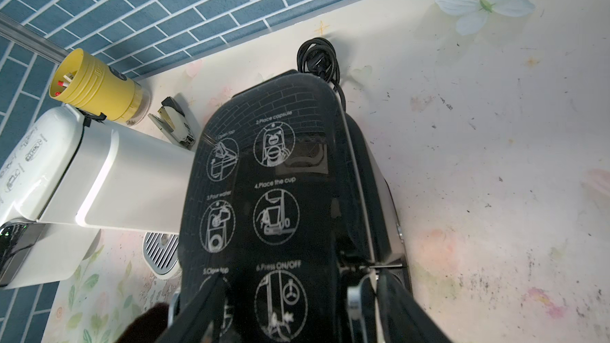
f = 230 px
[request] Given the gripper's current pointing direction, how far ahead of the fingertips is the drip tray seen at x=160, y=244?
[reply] 23.1 cm
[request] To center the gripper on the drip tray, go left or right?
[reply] Left
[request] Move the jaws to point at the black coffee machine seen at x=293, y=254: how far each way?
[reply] Left by 0.1 cm, up by 1.6 cm
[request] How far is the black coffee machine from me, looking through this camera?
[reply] 8.7 cm
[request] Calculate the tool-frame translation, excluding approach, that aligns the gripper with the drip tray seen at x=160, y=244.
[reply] Left by 24.0 cm, down by 23.5 cm
